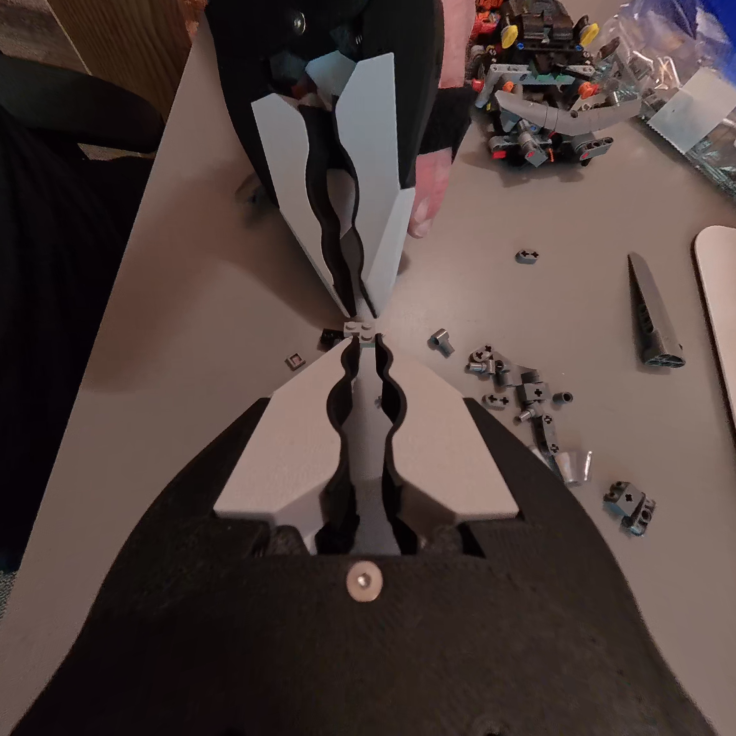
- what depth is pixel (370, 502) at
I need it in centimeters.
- 16.0 cm
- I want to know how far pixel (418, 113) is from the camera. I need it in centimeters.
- 11.0 cm
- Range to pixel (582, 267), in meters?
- 0.219 m
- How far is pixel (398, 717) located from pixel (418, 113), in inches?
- 6.0 in
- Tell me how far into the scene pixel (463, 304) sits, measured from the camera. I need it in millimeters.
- 198 mm
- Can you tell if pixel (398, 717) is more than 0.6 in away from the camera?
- yes
